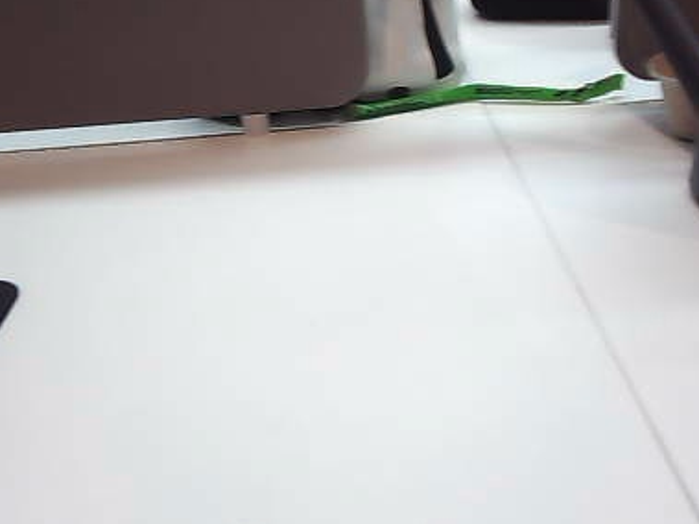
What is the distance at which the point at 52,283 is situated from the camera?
510mm

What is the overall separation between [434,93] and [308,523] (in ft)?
1.67

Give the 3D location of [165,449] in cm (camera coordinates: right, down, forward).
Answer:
(-8.1, 8.2, 37.0)

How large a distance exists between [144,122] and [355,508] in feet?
1.70

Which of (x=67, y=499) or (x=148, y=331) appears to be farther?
(x=148, y=331)

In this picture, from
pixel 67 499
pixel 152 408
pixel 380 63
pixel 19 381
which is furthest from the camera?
pixel 380 63

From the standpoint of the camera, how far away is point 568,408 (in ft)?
1.24

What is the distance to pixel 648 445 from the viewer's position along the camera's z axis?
0.35 meters

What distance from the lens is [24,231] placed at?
57.9 cm

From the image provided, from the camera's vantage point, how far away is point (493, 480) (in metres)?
0.34

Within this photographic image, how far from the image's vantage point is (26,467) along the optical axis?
0.36m

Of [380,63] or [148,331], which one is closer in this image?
[148,331]

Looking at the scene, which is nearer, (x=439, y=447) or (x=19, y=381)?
(x=439, y=447)

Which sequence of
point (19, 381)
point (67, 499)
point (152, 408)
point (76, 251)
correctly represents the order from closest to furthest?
1. point (67, 499)
2. point (152, 408)
3. point (19, 381)
4. point (76, 251)

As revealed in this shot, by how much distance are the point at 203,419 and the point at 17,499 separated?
0.08 meters

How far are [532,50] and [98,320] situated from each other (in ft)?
1.95

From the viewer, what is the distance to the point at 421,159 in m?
0.65

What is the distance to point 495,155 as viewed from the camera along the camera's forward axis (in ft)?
2.11

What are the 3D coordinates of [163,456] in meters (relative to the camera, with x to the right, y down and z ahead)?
(-0.081, 0.084, 0.365)

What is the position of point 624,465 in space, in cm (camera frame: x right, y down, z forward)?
(10.9, 8.1, 34.3)

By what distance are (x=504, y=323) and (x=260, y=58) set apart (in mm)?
358

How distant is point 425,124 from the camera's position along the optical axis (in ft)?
2.35

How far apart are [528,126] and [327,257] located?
265mm
